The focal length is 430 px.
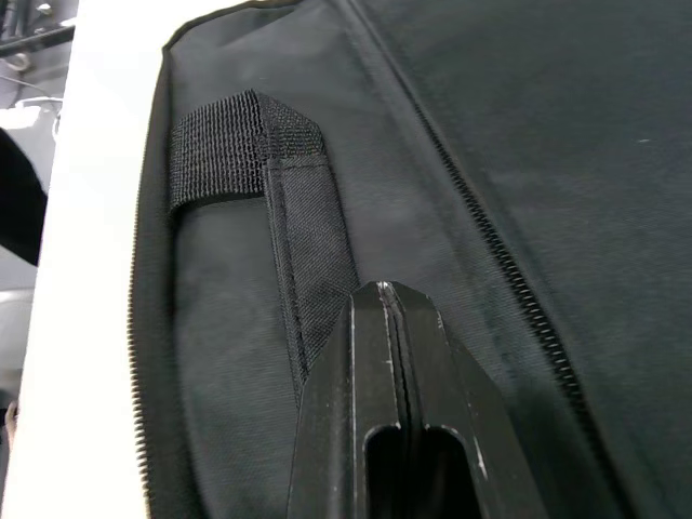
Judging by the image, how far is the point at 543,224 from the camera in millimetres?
103

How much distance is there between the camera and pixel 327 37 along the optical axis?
0.553ft

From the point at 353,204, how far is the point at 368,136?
27 millimetres

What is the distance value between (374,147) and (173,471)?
99mm

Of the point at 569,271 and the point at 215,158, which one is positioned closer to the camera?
the point at 569,271

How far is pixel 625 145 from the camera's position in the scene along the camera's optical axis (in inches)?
4.42

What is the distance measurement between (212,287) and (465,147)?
0.265ft

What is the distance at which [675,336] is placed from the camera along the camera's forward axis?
8.6cm

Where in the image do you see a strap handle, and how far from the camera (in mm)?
(243, 151), 130 mm

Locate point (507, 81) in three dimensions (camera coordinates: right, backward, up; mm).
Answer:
(51, -130, 54)

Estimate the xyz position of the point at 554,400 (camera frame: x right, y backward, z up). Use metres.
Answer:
(0.041, -0.081, -0.027)

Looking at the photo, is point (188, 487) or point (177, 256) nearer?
point (188, 487)

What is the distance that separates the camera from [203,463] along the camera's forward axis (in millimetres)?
91

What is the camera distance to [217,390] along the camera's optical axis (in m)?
0.099

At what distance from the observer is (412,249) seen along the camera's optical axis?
0.359 ft

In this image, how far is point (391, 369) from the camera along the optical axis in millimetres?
64

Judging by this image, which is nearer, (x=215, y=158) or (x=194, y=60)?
(x=215, y=158)

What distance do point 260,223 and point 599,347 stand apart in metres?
0.088

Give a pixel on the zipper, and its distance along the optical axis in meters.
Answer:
(517, 282), 0.094 meters
